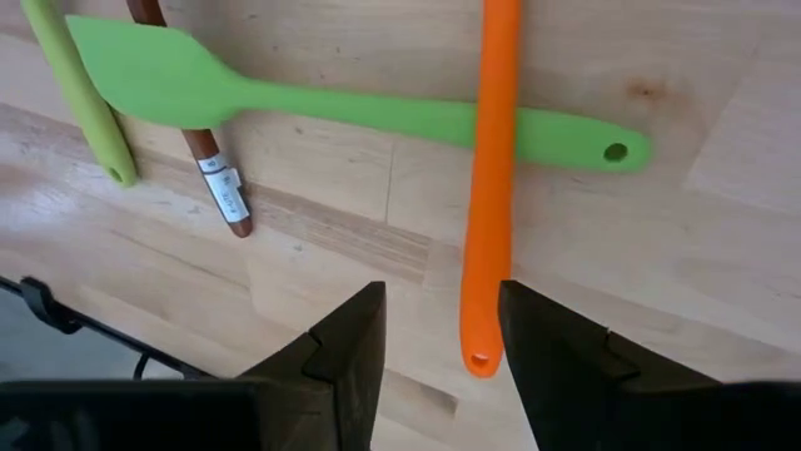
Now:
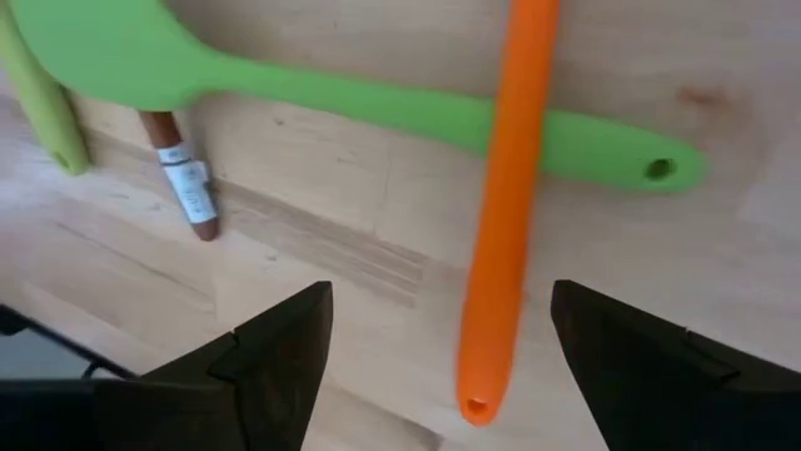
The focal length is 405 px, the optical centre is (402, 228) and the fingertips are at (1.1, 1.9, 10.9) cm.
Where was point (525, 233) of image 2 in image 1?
[506, 212]
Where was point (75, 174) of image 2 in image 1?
[127, 186]
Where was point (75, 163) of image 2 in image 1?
[126, 176]
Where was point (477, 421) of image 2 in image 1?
[482, 374]
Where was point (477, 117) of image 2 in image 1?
[463, 118]
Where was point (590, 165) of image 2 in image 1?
[558, 153]
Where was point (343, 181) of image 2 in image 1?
[356, 178]
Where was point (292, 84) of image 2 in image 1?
[308, 101]
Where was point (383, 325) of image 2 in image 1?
[398, 301]
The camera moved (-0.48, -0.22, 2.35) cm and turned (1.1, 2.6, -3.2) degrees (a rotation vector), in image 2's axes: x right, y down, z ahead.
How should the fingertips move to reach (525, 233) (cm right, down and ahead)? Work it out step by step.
In image 1: (506, 212)
Lens distortion: small
With the camera's turn undone = (506, 212) rotated by (-1.1, -2.6, 3.2) degrees = (487, 225)
Disparity in x = 487 - 525 = -38 px
Pixels from centre = 487 - 402 = 85 px
Depth = (focal length * move right - pixels from centre * move ahead) / disparity = (405 * (-0.48) - 85 * 2.35) / (-38) = (-194.4 - 199.75) / (-38) = -394.15 / (-38) = 10.4 cm
Right of the camera = (x - centre x) * depth / focal length = (525 - 402) * 10.4 / 405 = 3.2 cm
Down from the camera = (y - centre y) * depth / focal length = (233 - 228) * 10.4 / 405 = 0.1 cm
Offset = (right, down, depth) - fingertips = (3.2, 0.1, 10.4) - (1.1, 1.9, 10.9) = (2.1, -1.8, -0.5) cm
Between the fingers? maybe
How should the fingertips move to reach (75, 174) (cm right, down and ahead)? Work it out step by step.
In image 1: (127, 186)
Lens distortion: small
With the camera's turn undone = (127, 186) rotated by (-1.1, -2.6, 3.2) degrees = (103, 176)
Disparity in x = 103 - 75 = 28 px
Pixels from centre = 103 - 402 = -299 px
Depth = (focal length * move right - pixels from centre * move ahead) / disparity = (405 * (-0.48) - (-299) * 2.35) / 28 = (-194.4 - (-702.65)) / 28 = 508.25 / 28 = 18.2 cm
Right of the camera ~ -14.9 cm
Down from the camera ~ -2.4 cm
Offset = (right, down, depth) - fingertips = (-14.9, -2.4, 18.2) - (1.1, 1.9, 10.9) = (-16.0, -4.3, 7.3) cm
Between the fingers? no
